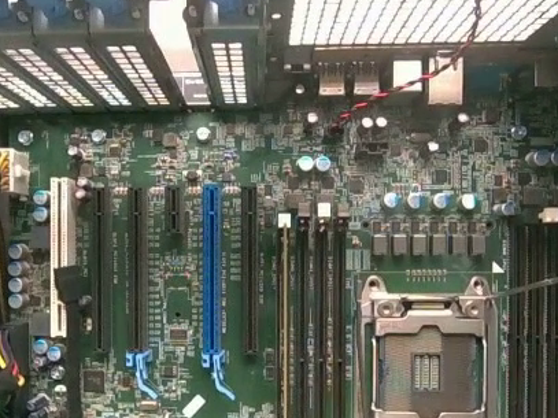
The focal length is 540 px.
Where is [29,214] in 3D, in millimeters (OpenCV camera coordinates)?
(-141, 3, 295)

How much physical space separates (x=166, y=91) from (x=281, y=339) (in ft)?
0.47

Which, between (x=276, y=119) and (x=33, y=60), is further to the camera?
(x=276, y=119)

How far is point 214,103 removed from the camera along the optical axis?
11.45 inches

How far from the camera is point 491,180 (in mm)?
306

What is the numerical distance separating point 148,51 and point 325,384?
0.627 feet

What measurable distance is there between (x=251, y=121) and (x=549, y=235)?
0.567 ft

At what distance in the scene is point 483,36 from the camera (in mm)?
268

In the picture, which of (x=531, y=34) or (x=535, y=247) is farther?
(x=535, y=247)

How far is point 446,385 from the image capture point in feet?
0.96

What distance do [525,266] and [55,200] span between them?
0.26 m

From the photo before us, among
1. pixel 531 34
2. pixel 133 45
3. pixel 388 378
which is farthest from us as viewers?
pixel 388 378

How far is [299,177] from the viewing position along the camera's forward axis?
302mm

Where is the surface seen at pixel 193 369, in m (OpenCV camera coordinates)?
(-0.047, 0.089, 0.292)

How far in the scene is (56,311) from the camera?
27.8cm

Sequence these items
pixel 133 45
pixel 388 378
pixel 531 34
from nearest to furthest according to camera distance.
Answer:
pixel 133 45
pixel 531 34
pixel 388 378

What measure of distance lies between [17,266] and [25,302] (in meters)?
0.02

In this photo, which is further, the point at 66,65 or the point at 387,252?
the point at 387,252

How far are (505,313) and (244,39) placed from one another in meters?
0.20

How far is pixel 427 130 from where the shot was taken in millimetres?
307

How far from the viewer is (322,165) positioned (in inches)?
11.63

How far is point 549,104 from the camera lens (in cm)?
31.1

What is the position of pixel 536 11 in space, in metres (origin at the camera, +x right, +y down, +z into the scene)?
(0.107, -0.082, 0.242)
